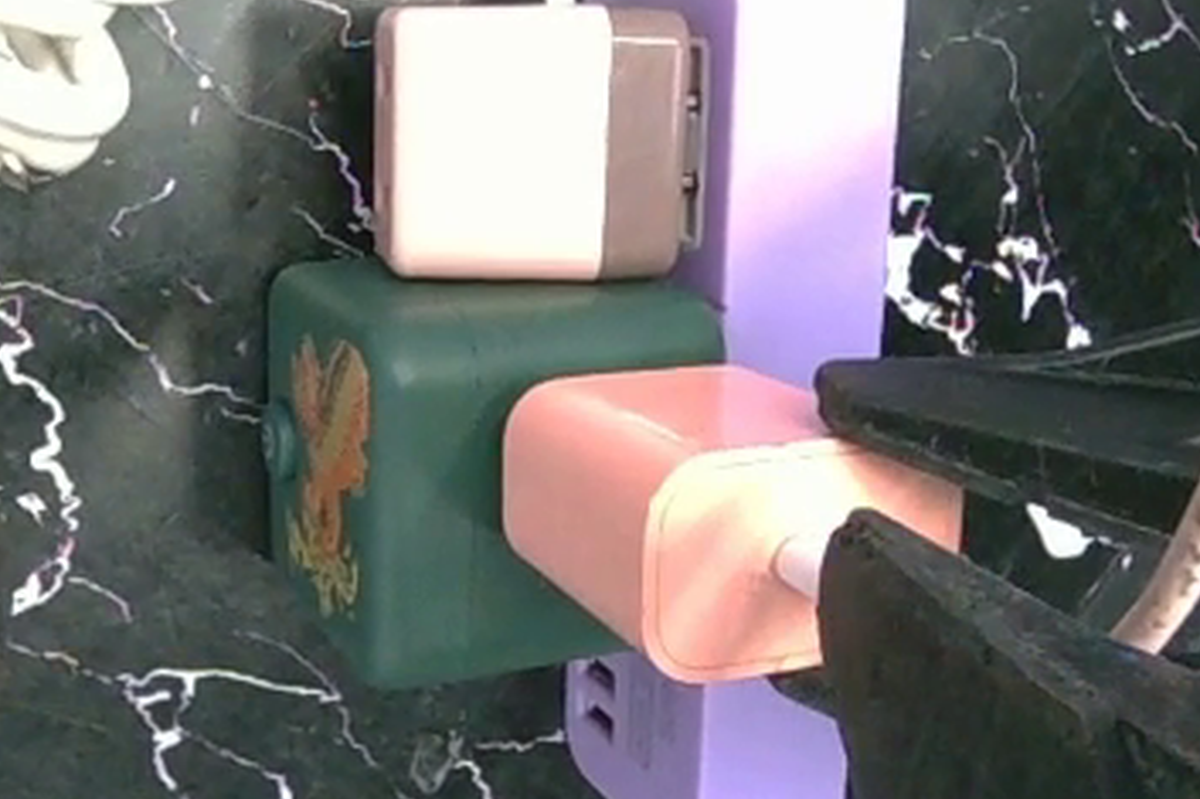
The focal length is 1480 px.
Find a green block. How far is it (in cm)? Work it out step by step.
Position in the image: (402, 362)
Edge pixels: (486, 674), (497, 283)
Size in the image = sqrt((497 - 486)^2 + (674 - 283)^2) = 391 px
True size ≈ 5.6 cm
Depth = focal length * true size / size in the image = 1480 * 5.6 / 391 = 21.2 cm
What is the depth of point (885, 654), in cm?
12.9
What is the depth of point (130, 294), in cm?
24.1
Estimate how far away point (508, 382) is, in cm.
20.4
